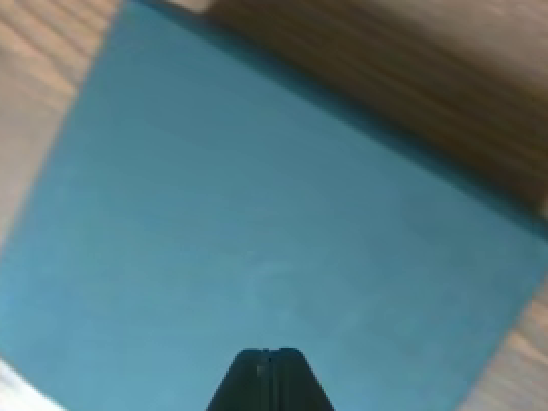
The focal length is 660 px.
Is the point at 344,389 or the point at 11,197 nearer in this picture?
the point at 344,389

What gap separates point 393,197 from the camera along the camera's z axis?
252 millimetres

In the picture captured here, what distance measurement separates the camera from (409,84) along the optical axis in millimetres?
325

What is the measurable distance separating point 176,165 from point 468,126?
0.474ft

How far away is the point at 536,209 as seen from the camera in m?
0.316

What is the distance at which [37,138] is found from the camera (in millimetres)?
386

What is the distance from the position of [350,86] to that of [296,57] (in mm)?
32

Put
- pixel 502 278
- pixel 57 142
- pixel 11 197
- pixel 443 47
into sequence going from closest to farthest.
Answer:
1. pixel 502 278
2. pixel 57 142
3. pixel 443 47
4. pixel 11 197

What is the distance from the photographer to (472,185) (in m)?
0.245

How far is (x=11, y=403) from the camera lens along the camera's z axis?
41.2 cm

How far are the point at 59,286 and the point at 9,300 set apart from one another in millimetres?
28

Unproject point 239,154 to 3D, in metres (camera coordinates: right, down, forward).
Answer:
(-0.014, -0.021, 0.267)

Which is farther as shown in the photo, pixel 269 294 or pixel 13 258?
pixel 13 258

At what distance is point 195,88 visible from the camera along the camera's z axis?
26.8cm

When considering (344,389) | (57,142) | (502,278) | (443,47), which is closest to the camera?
(502,278)

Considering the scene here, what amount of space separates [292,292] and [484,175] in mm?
120

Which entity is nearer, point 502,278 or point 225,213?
point 502,278

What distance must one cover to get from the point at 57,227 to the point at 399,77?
179mm

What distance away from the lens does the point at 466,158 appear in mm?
322

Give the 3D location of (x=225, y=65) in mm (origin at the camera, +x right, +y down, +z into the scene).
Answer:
(-20, -57, 264)

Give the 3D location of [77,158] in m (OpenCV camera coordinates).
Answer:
(-0.086, -0.021, 0.287)

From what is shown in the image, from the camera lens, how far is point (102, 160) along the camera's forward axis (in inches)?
11.19

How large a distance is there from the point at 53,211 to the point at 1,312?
57 mm
